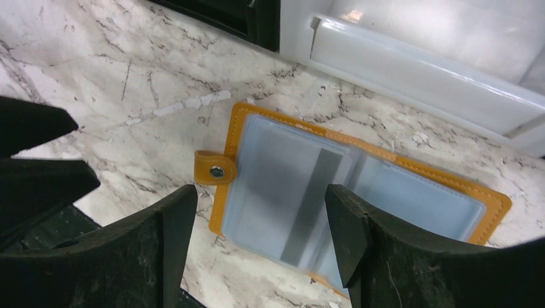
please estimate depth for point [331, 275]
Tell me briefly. Looks like 18.5 centimeters.
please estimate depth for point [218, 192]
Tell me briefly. 19.8 centimeters from the camera.
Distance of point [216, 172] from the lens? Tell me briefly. It's 17.3 centimeters away.
